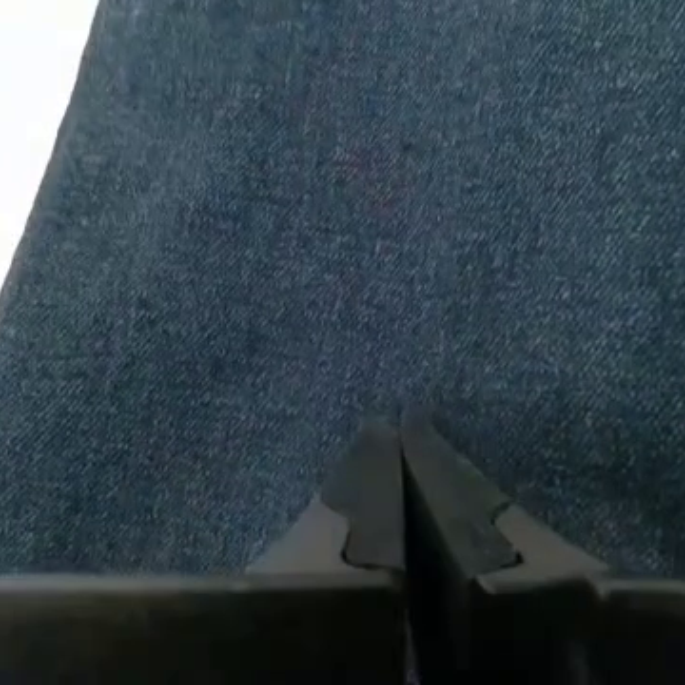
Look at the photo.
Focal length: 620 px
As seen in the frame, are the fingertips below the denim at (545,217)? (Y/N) Y
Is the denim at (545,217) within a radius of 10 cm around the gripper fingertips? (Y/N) Y
